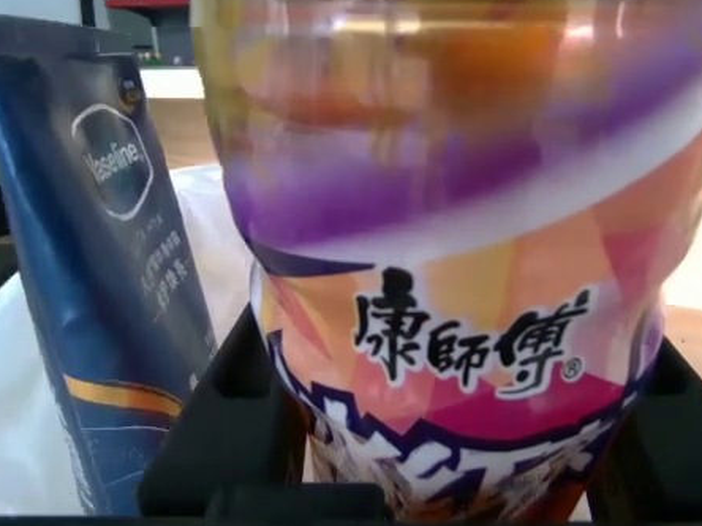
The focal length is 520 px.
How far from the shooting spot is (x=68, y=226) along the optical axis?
0.123 meters

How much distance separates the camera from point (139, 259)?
151 millimetres

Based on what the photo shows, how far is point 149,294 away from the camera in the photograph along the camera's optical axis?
153mm

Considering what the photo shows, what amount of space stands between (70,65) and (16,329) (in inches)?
4.00

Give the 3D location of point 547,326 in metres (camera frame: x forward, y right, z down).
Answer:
(0.062, 0.024, 0.008)

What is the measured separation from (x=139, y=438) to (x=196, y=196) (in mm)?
96

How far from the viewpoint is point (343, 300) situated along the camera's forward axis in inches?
2.54

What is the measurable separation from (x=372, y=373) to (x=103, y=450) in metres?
0.109

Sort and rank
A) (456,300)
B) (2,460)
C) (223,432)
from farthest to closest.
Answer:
1. (2,460)
2. (223,432)
3. (456,300)

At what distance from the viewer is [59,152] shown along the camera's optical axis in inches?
4.79

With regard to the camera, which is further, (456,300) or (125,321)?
(125,321)

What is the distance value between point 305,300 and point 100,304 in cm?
8.4

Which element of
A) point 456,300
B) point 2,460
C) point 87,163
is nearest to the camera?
point 456,300

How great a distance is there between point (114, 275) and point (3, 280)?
17.56 inches

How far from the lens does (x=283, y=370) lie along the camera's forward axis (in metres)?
0.080

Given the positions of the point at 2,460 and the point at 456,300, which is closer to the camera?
the point at 456,300

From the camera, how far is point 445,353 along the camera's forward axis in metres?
0.064

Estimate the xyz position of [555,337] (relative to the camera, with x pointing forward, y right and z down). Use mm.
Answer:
(63, 26, 9)

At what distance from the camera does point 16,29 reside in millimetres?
114

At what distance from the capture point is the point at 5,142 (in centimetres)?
11.1

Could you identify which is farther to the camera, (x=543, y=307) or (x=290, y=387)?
(x=290, y=387)

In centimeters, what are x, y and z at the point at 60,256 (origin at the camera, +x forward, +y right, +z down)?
(12.3, -6.6, -0.1)

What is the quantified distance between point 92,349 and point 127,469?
0.039 m
